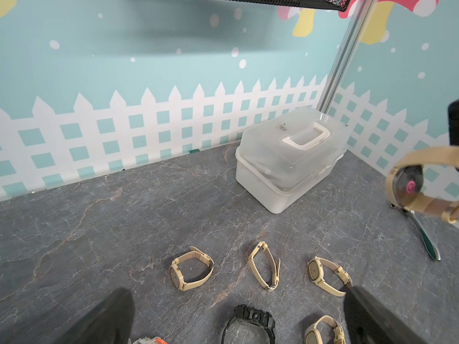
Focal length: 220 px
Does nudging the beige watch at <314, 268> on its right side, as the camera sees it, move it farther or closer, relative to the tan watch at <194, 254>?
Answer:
Closer.
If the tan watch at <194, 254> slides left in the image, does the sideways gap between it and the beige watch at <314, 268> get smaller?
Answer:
No.
